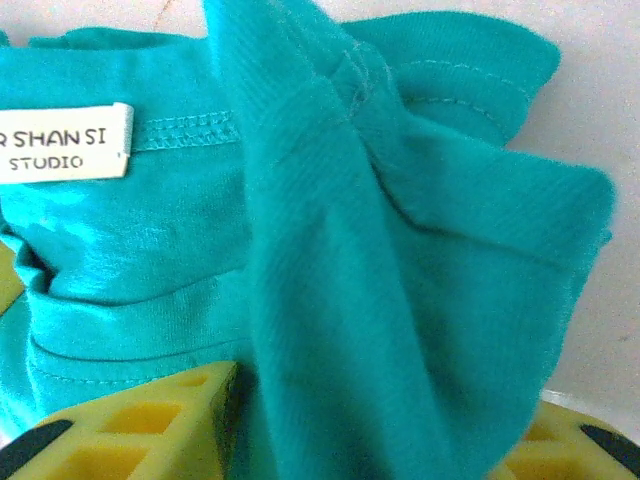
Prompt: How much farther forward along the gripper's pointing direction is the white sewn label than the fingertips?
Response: 0.031 m

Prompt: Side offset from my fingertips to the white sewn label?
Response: left 0.066 m

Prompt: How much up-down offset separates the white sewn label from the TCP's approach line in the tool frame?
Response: up 0.050 m

